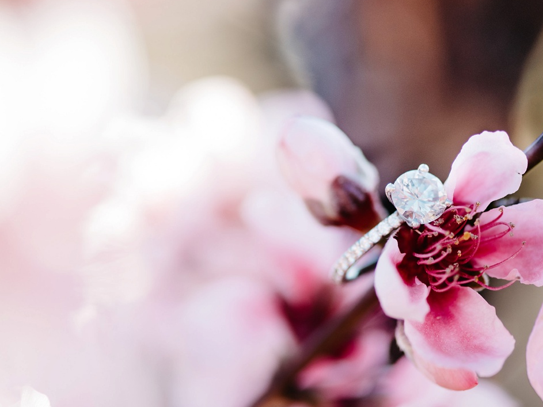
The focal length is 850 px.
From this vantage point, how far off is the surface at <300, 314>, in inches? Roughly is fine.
~6 in.
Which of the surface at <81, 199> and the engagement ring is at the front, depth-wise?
The engagement ring.
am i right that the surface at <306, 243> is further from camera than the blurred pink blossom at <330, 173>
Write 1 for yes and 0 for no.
1
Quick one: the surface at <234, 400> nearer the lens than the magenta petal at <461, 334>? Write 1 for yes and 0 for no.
0
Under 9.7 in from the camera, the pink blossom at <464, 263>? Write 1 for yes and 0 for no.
1
